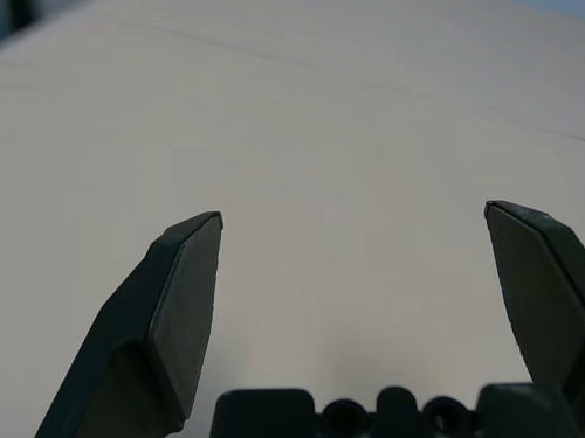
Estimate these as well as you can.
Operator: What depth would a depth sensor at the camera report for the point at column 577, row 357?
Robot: 7.8cm
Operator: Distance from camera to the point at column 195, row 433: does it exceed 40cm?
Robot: no
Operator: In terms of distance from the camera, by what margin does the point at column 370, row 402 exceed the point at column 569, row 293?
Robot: 10.6cm
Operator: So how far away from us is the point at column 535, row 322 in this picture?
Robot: 9.4cm
